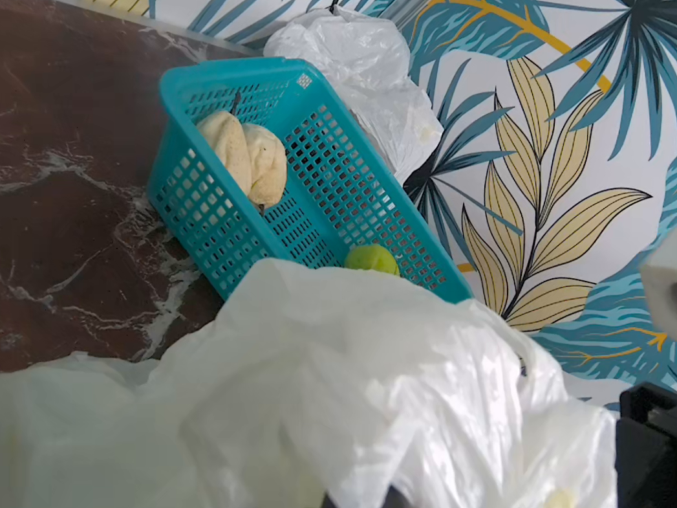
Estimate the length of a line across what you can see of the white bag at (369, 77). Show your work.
Actual size ≈ 28.2 cm
Edges: (304, 15), (437, 141)
Apparent size = sqrt((437 - 304)^2 + (141 - 15)^2) = 183 px
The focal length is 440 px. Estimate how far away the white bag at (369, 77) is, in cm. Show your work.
Depth = focal length * actual size / apparent size = 440 * 28.2 / 183 = 67.8 cm
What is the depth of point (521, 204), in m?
0.773
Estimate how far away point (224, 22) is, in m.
0.613
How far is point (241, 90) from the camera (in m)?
0.401
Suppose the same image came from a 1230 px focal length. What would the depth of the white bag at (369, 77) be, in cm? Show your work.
Depth = focal length * actual size / apparent size = 1230 * 28.2 / 183 = 189.5 cm
